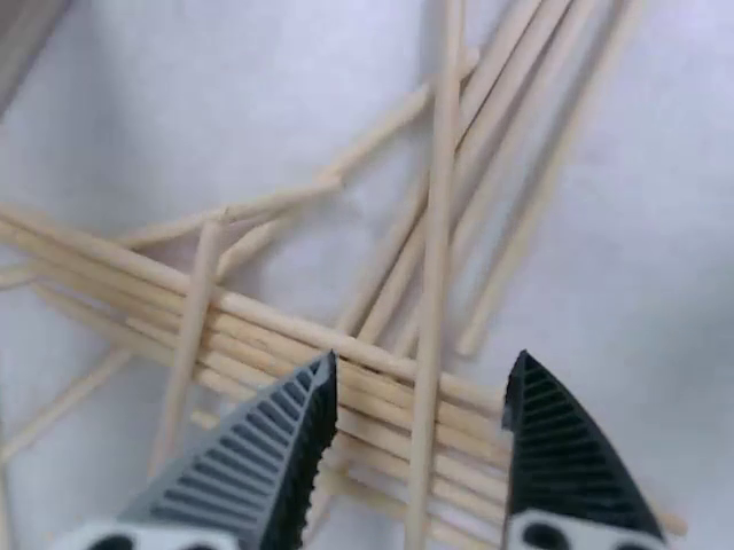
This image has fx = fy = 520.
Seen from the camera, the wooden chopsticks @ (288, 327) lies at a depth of 0.147m.
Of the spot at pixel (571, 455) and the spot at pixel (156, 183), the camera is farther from the spot at pixel (156, 183).
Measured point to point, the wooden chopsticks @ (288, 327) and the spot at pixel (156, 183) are 0.054m apart.
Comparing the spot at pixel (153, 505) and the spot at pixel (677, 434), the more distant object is the spot at pixel (677, 434).
